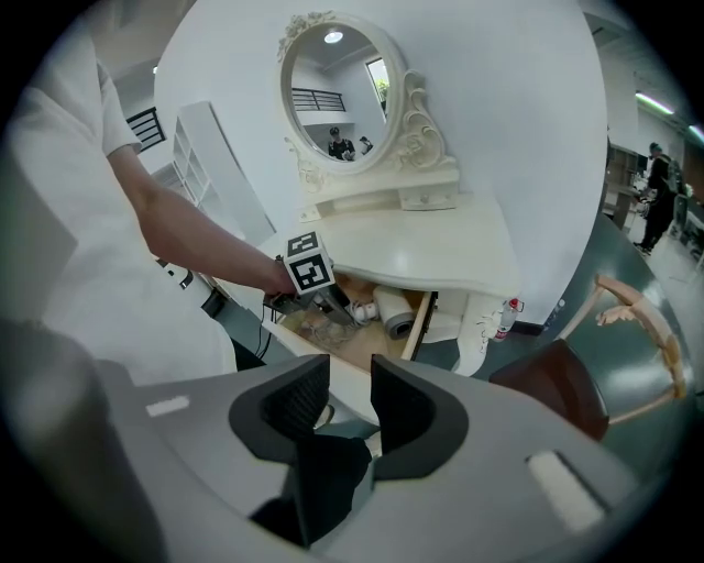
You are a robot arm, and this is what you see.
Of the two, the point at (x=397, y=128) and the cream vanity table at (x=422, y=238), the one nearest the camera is the cream vanity table at (x=422, y=238).
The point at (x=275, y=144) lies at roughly 80.6 cm from the camera.
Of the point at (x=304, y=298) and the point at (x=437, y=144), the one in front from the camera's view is the point at (x=304, y=298).
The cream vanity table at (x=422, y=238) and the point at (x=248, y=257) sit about 38.4 cm from each other.
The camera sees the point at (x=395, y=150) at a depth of 51.4 cm.
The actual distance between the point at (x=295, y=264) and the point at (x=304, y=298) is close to 6.6 cm.
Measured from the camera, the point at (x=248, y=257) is 25.1 cm away.
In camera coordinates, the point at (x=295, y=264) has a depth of 24.4 cm.
